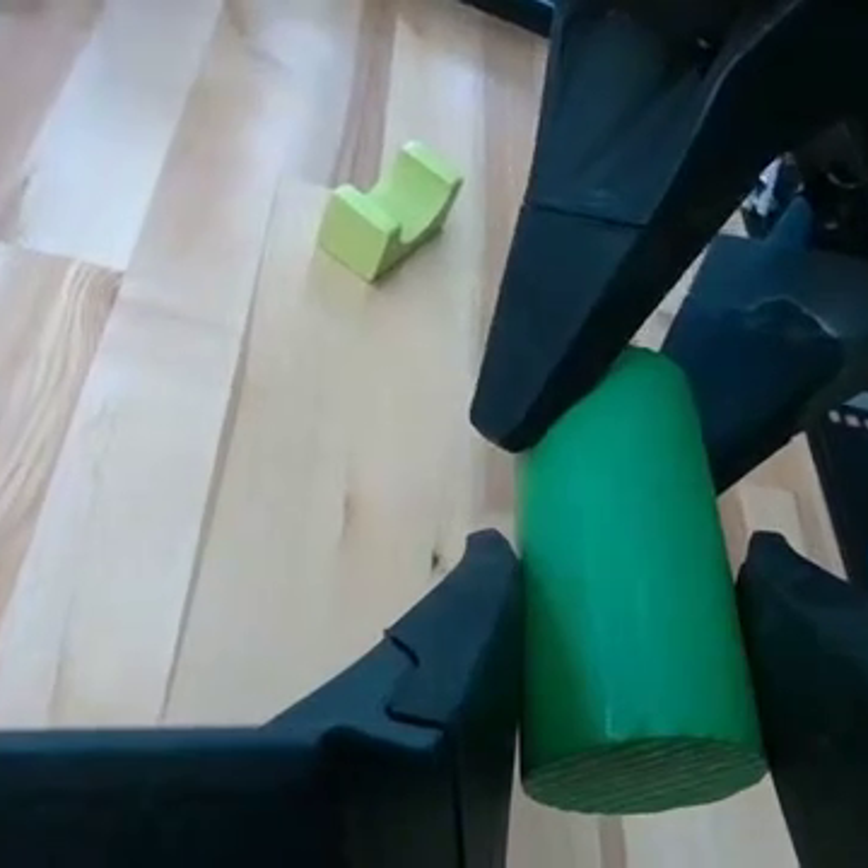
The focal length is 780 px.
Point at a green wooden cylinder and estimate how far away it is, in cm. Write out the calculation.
Location: (625, 579)
Endpoints: (581, 400), (650, 814)
Apparent size = sqrt((650 - 581)^2 + (814 - 400)^2) = 420 px
True size ≈ 5.5 cm
Depth = focal length * true size / apparent size = 780 * 5.5 / 420 = 10.2 cm
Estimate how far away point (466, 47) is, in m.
0.470
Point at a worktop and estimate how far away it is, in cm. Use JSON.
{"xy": [138, 459], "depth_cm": 24.8}
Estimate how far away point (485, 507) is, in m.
0.296
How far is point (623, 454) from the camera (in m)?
0.106
